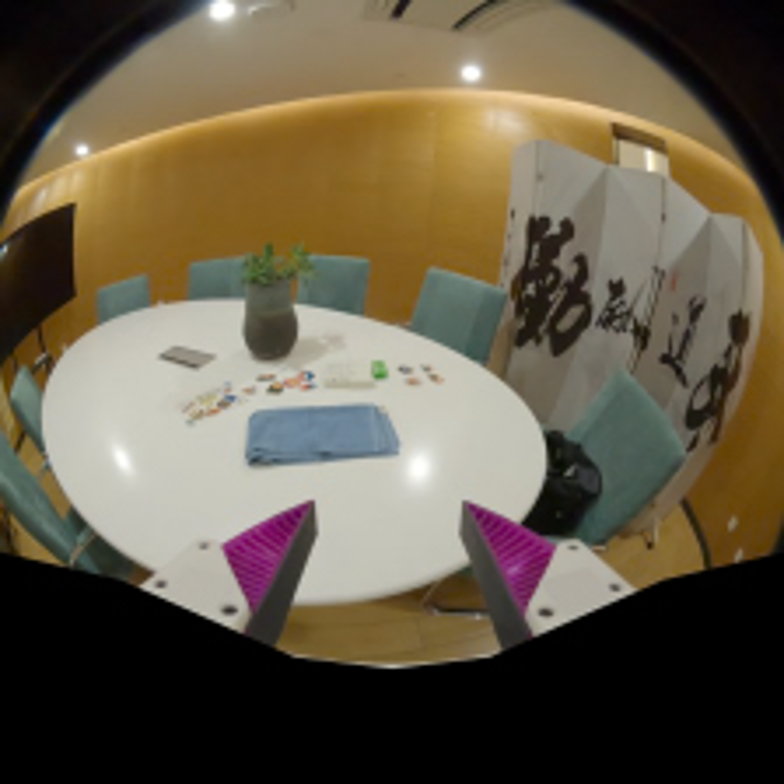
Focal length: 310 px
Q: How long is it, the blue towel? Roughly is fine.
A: 14 inches
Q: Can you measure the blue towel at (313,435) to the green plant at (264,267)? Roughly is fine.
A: 22 inches
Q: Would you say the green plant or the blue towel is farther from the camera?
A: The green plant
